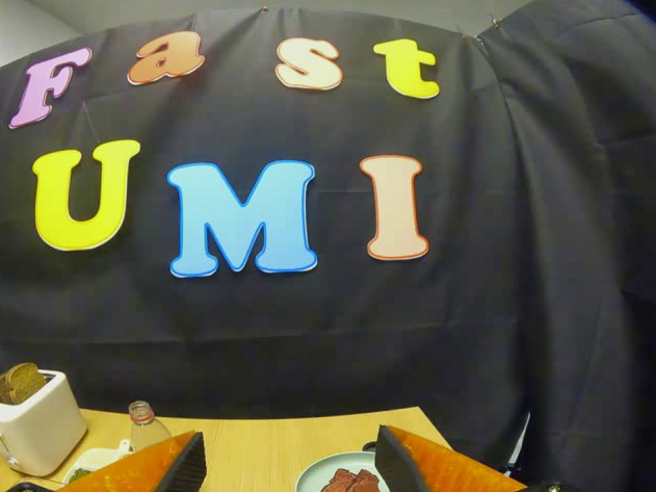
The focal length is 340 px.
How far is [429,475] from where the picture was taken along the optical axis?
0.281ft

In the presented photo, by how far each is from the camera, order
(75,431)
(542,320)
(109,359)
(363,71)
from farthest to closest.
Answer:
(363,71) → (542,320) → (109,359) → (75,431)

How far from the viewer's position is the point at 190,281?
26.93 inches

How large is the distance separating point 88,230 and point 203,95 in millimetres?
475

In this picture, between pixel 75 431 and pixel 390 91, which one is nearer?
pixel 75 431

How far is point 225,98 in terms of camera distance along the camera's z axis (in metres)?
0.745

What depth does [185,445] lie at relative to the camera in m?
0.105

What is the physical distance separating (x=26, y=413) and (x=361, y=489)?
1.723ft

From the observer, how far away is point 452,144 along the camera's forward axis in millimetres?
853

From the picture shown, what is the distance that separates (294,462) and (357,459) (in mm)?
105

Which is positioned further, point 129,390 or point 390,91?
point 390,91

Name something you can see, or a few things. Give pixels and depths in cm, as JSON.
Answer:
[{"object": "white toaster", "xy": [33, 426], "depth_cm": 28.7}]

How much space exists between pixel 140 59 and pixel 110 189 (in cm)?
47.8

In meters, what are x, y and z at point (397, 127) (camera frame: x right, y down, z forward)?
(0.191, -0.362, 0.830)

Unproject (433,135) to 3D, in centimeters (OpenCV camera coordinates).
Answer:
(29.3, -35.1, 84.7)

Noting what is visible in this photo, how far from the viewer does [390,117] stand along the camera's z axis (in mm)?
831

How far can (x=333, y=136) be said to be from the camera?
790 mm

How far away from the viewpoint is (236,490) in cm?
35.4
